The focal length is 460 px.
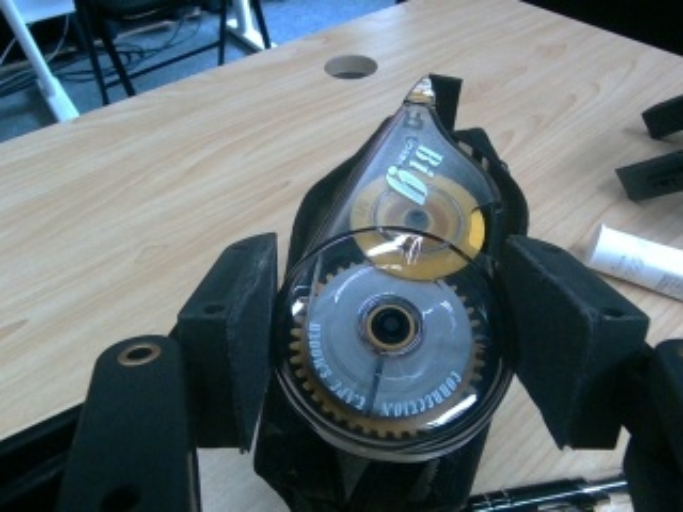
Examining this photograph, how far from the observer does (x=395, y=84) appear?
41.0 centimetres

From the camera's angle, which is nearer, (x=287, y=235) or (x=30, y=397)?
(x=30, y=397)

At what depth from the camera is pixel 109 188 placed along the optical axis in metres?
0.33

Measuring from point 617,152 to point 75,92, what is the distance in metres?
1.80

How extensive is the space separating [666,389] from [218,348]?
0.07m

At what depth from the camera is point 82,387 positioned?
0.23 metres

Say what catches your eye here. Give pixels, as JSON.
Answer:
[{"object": "clear correction tape dispenser", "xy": [391, 321]}]

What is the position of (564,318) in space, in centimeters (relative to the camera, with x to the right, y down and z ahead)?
(3.8, 1.1, 7.9)

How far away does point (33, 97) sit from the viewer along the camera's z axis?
1.66 meters

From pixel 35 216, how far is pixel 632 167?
0.39m

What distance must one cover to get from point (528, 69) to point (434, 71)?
0.09m

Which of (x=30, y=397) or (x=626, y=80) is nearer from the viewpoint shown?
(x=30, y=397)

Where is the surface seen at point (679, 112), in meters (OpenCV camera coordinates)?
(0.241, -0.103, 0.324)

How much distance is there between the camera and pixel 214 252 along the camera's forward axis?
28.2cm

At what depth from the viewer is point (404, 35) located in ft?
1.56

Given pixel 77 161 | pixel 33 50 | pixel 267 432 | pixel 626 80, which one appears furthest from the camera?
pixel 33 50

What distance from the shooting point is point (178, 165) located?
1.123 ft

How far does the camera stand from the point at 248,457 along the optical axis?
200 mm
